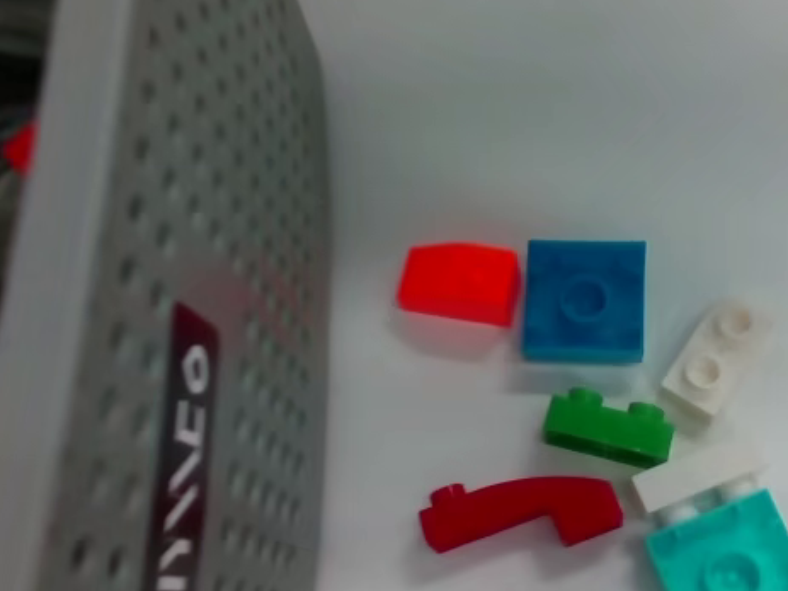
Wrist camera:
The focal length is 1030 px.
If this photo were printed on clear film and viewed from the front, would the blue square brick located at (584, 285) be on the right or left of the red block located at (463, 281)?
=> Right.
Which way, left or right, should you tell someone standing in front of the camera and facing it to turn so the blue square brick located at (584, 285) is straight ahead?
=> Left.
